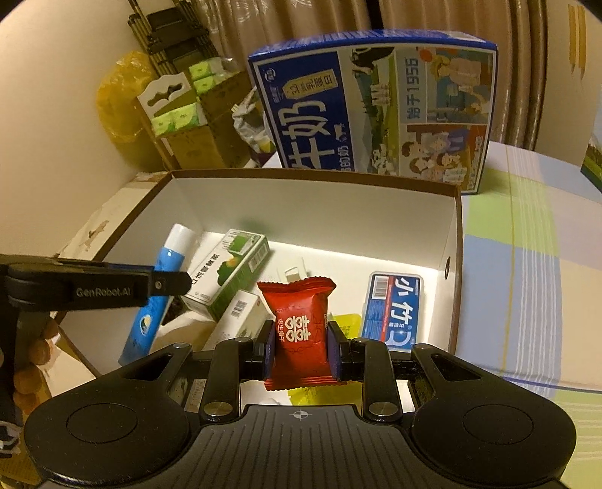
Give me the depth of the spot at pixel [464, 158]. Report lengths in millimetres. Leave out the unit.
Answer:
309
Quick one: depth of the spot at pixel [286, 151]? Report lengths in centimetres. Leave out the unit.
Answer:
33.3
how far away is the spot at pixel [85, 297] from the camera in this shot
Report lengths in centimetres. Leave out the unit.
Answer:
10.8
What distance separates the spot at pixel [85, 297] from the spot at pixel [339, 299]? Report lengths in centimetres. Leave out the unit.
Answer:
24.1
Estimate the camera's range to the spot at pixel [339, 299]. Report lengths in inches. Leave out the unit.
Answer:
11.7
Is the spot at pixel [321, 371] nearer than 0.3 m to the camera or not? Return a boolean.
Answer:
True
